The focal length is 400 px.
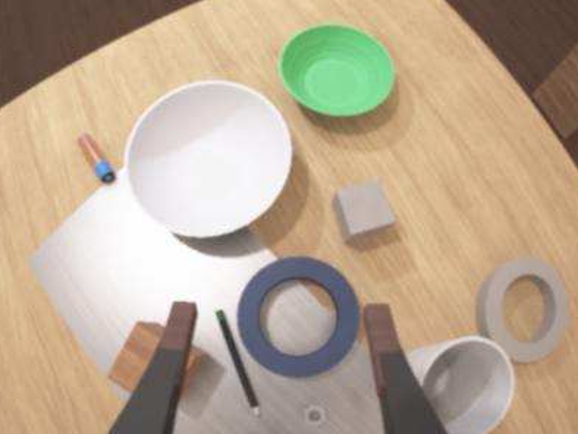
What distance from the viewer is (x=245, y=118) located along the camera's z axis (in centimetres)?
41.5

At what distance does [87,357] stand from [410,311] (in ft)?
1.124

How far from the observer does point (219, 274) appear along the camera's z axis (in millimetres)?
394

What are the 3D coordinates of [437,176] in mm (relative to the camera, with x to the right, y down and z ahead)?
(169, -45, 428)

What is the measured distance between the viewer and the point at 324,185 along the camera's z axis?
1.388 ft

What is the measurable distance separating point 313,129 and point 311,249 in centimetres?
13.7

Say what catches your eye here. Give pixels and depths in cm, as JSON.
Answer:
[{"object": "pen", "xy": [236, 361], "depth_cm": 36.3}, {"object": "cup", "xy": [465, 384], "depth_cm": 32.8}, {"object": "cube", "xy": [141, 355], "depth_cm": 31.3}, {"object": "nut", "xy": [314, 408], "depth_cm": 35.0}, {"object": "bowl", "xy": [207, 159], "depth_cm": 42.2}]

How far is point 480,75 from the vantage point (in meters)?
0.469

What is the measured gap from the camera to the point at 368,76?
0.450 metres

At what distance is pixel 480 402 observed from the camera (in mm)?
293

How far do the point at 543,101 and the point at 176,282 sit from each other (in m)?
1.749

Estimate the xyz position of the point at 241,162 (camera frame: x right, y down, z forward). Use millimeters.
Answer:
(-51, -59, 422)

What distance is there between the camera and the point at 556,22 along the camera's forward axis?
166.4cm

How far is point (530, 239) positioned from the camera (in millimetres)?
409

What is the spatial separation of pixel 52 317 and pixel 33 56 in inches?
69.56
